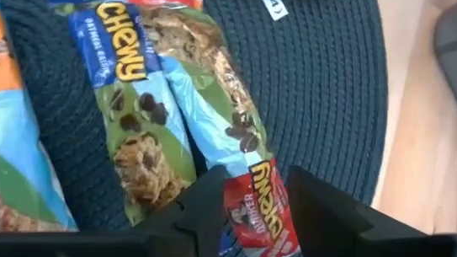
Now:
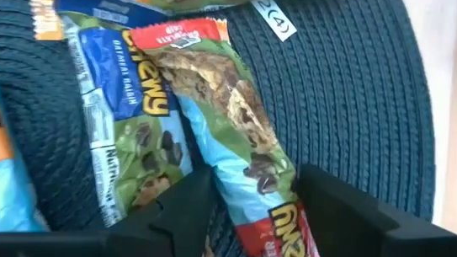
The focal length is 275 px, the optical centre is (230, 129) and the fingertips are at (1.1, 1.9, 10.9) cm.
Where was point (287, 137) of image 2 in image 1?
[269, 105]
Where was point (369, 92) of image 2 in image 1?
[341, 76]
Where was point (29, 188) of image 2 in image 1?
[35, 120]
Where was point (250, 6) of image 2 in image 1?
out of view
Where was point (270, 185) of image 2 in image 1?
[250, 144]
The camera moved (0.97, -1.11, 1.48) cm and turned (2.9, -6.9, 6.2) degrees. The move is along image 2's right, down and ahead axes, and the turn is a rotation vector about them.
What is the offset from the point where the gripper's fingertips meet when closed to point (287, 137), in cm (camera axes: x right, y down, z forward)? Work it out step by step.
Same point in image 1: (269, 105)
Lens distortion: small
Corrected for the turn = (269, 105) rotated by (-2.9, 6.9, -6.2) degrees = (301, 113)
Disparity in y = 113 − 137 = -24 px
Pixels from centre = 113 − 129 = -16 px
Depth = (focal length × move down − pixels from centre × move ahead) ÷ disparity = (275 × (-1.11) − (-16) × 1.48) ÷ (-24) = (-305.25 − (-23.68)) ÷ (-24) = -281.57 ÷ (-24) = 11.7 cm
Right of the camera = (x − centre x) × depth ÷ focal length = (287 − 230) × 11.7 ÷ 275 = 2.4 cm
Down from the camera = (y − centre y) × depth ÷ focal length = (137 − 129) × 11.7 ÷ 275 = 0.3 cm
Offset = (right, down, depth) − fingertips = (2.4, 0.3, 11.7) − (1.1, 1.9, 10.9) = (1.3, -1.6, 0.8) cm
Between the fingers? maybe
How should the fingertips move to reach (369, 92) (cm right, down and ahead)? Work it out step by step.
Same point in image 1: (341, 76)
Lens distortion: small
Corrected for the turn = (341, 76) rotated by (-2.9, 6.9, -6.2) degrees = (374, 74)
Disparity in y = 74 − 92 = -18 px
Pixels from centre = 74 − 129 = -55 px
Depth = (focal length × move down − pixels from centre × move ahead) ÷ disparity = (275 × (-1.11) − (-55) × 1.48) ÷ (-18) = (-305.25 − (-81.4)) ÷ (-18) = -223.85 ÷ (-18) = 12.4 cm
Right of the camera = (x − centre x) × depth ÷ focal length = (369 − 230) × 12.4 ÷ 275 = 6.3 cm
Down from the camera = (y − centre y) × depth ÷ focal length = (92 − 129) × 12.4 ÷ 275 = -1.7 cm
Offset = (right, down, depth) − fingertips = (6.3, -1.7, 12.4) − (1.1, 1.9, 10.9) = (5.2, -3.6, 1.5) cm
Between the fingers? no
